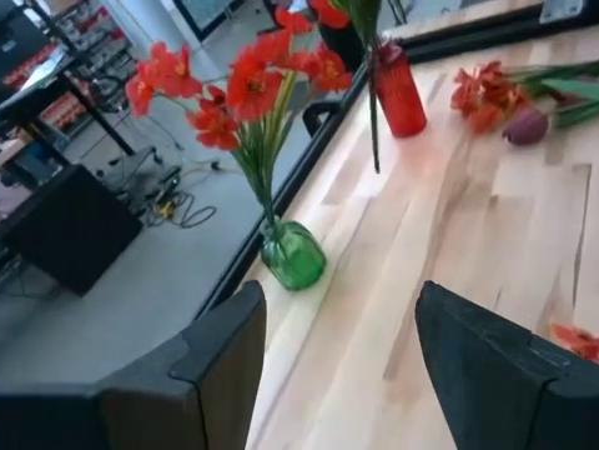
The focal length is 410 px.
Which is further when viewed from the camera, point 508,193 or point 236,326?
point 508,193

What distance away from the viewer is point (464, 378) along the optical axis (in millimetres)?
79

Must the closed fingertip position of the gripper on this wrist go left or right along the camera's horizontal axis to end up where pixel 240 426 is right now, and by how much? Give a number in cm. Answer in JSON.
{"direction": "left", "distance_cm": 2.4}

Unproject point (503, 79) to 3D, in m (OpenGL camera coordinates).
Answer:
(0.246, 0.175, -0.482)

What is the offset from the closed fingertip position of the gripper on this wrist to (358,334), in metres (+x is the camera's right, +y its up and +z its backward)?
(0.045, -0.085, -0.279)

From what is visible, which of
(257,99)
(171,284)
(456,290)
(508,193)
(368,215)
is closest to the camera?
(257,99)

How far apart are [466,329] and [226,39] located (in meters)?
5.66

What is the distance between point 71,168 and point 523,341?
284.4 cm

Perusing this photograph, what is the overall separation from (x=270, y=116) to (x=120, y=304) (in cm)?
223.7

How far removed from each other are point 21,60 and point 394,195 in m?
3.24

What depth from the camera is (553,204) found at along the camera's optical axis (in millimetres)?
382

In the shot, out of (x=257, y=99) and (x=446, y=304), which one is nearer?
(x=446, y=304)

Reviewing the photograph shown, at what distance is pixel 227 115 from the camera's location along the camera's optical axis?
0.29 meters

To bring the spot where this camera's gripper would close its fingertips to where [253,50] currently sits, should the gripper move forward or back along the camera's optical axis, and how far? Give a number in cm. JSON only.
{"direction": "forward", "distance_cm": 14.9}

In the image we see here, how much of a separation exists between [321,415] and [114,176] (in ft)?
11.49

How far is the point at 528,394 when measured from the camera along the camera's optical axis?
59 millimetres

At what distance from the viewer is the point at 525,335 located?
0.240 feet

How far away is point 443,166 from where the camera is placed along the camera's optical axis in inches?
19.38

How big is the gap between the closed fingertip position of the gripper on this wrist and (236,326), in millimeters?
39

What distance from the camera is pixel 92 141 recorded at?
4370mm

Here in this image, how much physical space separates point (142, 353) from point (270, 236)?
5.630 ft

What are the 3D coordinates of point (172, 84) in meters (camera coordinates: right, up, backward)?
(-0.085, 0.094, -0.273)

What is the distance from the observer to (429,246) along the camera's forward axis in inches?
16.51

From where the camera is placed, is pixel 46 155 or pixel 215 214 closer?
pixel 215 214

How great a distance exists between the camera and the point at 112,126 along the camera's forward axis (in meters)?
3.65

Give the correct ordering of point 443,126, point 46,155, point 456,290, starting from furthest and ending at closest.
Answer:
1. point 46,155
2. point 443,126
3. point 456,290

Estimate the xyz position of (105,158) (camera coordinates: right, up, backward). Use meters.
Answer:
(-1.841, 0.633, -3.846)
